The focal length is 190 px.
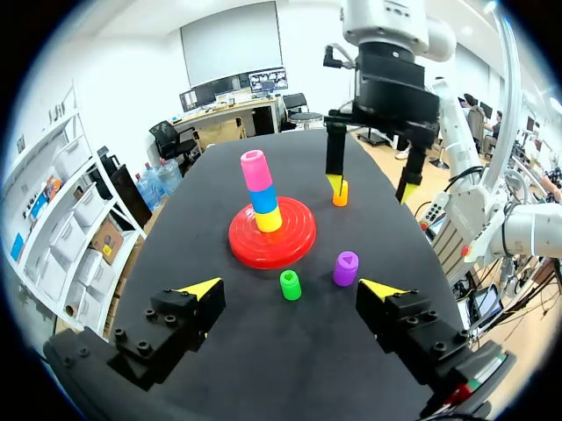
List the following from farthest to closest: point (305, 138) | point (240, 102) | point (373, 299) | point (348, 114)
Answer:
point (240, 102), point (305, 138), point (348, 114), point (373, 299)

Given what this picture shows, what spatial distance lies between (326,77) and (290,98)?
1.206 m

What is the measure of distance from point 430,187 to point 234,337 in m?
2.011

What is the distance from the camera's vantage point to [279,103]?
7.503 ft

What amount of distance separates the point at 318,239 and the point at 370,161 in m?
0.364

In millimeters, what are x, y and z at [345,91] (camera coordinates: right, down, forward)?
(989, -2176, 2647)

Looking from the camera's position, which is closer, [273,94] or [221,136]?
[221,136]

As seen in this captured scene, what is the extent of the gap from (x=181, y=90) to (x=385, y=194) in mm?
3585

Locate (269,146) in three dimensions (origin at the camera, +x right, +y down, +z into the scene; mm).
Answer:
(-82, -269, 702)

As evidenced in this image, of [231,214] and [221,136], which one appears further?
[221,136]

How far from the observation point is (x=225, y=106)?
2157 mm

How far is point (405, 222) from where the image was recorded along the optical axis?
13.69 inches

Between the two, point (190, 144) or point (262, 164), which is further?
point (190, 144)

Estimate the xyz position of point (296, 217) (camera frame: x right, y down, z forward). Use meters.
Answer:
(0.013, 0.005, 0.361)

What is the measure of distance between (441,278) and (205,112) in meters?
2.794

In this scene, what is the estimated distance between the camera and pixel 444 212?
782mm

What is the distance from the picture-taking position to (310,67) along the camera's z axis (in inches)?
93.23

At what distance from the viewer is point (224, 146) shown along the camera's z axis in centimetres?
80.0

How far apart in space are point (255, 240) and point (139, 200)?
183.4 cm

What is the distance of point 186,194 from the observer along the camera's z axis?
20.44 inches

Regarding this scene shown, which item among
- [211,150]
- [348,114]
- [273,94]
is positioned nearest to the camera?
[348,114]

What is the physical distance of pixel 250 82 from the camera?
2.435 meters

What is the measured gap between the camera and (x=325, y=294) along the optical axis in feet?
0.858
